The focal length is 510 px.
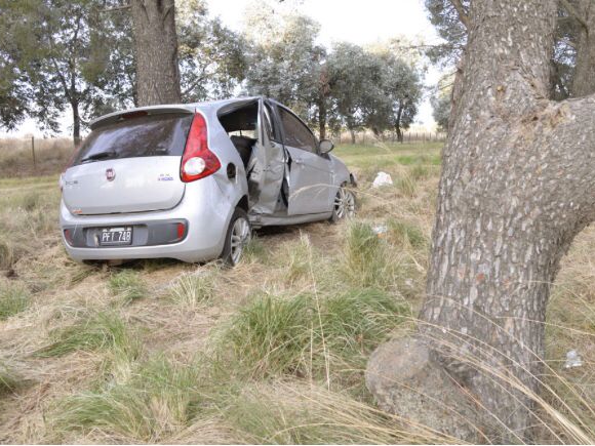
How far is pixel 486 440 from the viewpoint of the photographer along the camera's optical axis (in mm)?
1960

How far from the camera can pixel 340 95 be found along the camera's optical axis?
3452 cm

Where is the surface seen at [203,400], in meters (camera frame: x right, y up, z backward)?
(-0.42, -0.79, -2.28)

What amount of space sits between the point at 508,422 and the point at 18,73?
76.5 ft

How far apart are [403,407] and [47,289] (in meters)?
3.60

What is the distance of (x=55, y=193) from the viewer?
10.3 m

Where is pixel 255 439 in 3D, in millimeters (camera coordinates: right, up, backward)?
(-160, -833, -1983)

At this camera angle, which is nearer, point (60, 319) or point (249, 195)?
point (60, 319)

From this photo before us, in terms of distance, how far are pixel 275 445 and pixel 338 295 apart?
49.0 inches

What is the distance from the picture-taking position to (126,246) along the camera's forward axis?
14.3ft

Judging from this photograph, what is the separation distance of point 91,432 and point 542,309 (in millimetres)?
1948

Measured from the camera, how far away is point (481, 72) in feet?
7.31

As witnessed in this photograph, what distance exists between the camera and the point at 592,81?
7448mm

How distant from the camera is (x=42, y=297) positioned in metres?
4.25

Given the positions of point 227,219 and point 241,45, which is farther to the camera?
point 241,45

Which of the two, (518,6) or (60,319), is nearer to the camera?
(518,6)

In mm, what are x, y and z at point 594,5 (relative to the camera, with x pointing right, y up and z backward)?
(4169, 3053, -7210)

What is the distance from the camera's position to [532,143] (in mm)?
2041

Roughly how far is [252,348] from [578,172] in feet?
5.50

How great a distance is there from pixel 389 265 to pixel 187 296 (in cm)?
153

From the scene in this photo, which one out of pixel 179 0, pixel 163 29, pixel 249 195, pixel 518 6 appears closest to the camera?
pixel 518 6

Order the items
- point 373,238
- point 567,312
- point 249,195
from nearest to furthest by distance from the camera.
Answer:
point 567,312
point 373,238
point 249,195

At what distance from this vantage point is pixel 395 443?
1.96 m
